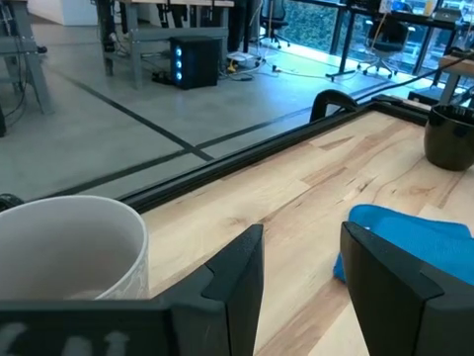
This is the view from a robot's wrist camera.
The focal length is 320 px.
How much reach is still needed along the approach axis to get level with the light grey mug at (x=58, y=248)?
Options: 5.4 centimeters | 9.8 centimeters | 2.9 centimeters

9.8 centimeters

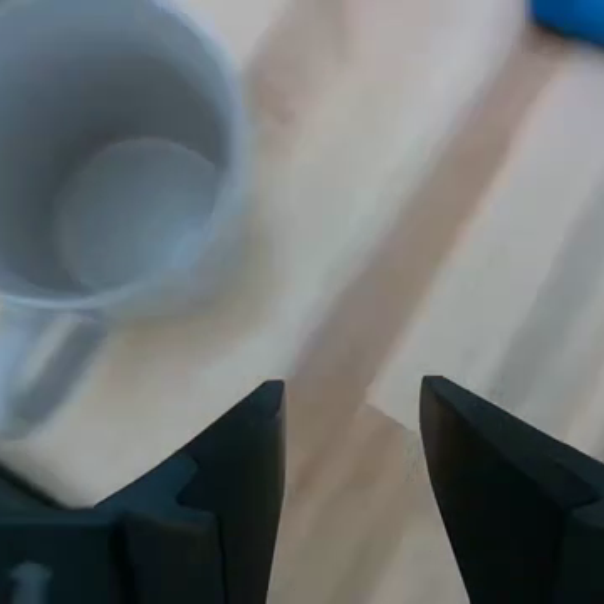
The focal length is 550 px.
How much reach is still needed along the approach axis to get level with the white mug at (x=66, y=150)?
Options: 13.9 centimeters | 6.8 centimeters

13.9 centimeters

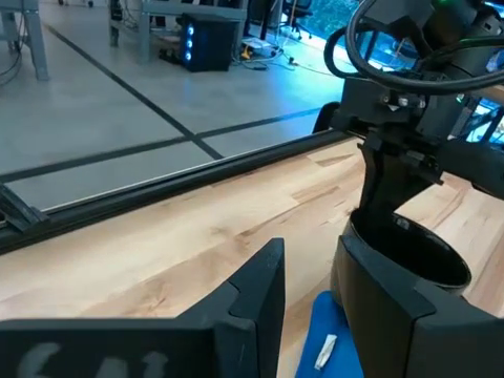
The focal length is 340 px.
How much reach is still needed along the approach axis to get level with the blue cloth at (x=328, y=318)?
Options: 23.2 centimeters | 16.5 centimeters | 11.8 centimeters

16.5 centimeters

